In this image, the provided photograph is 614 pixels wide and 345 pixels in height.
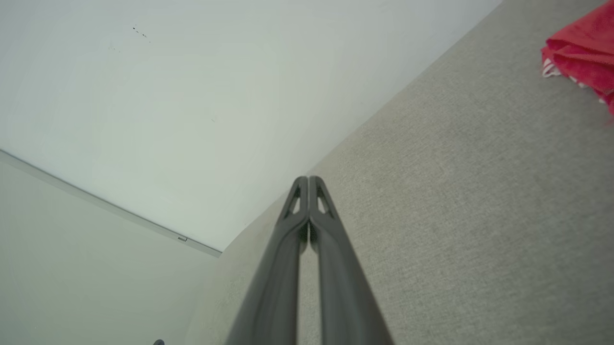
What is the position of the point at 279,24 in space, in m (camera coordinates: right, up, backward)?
(-0.061, 0.334, -0.531)

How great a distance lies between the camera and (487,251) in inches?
6.67

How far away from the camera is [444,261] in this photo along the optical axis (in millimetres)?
190

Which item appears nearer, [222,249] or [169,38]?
[169,38]

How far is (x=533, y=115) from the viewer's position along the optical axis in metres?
0.195

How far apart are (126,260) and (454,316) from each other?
3.852ft

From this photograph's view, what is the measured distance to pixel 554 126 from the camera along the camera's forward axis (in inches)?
6.94

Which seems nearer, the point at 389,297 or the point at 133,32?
the point at 389,297

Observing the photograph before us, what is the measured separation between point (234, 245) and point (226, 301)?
0.792ft

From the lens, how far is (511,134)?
20.1 centimetres

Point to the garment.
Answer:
[583,52]

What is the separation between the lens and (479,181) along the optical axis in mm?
201

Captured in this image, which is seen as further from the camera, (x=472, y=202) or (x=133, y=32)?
(x=133, y=32)

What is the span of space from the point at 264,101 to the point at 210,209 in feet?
1.727

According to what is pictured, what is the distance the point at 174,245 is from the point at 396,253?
113.4cm

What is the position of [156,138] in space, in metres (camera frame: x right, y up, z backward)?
(-0.485, 0.104, -0.752)

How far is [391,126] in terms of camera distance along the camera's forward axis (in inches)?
14.42

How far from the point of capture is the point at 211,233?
1030 mm
